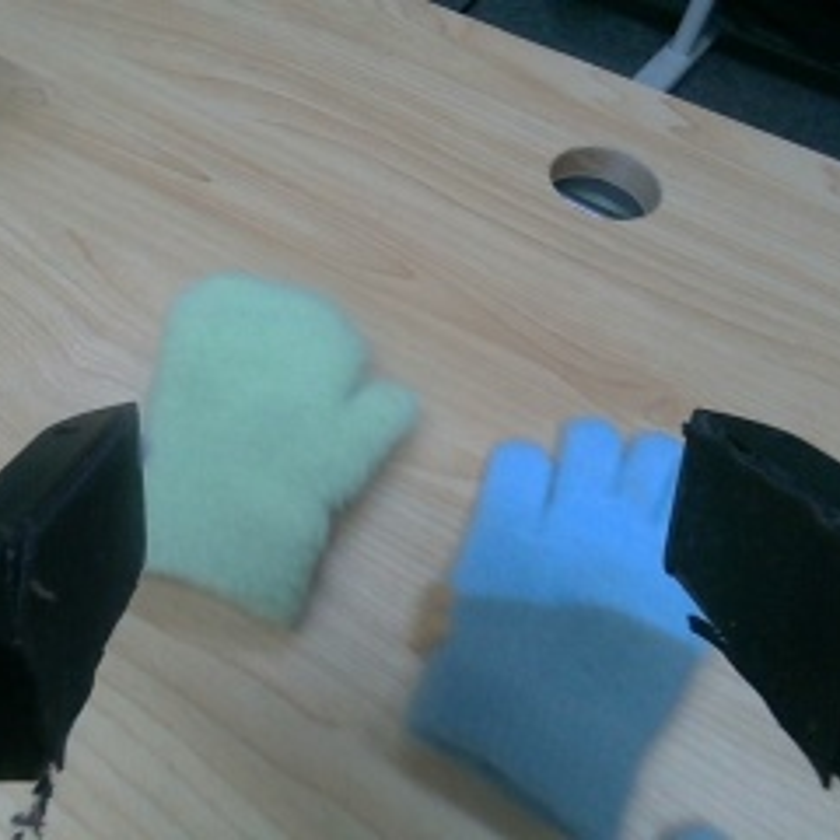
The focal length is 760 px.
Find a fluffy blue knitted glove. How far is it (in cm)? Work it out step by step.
Location: (568, 593)
Edge pixels: (452, 582), (699, 661)
Apparent size = √((699 − 452)² + (661 − 582)²) = 259 px
Physical size ≈ 6.9 cm
Distance from the camera = focal length × physical size / apparent size = 760 × 6.9 / 259 = 20.2 cm
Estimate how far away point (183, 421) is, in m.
0.232
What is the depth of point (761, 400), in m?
0.273
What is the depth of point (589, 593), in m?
0.216
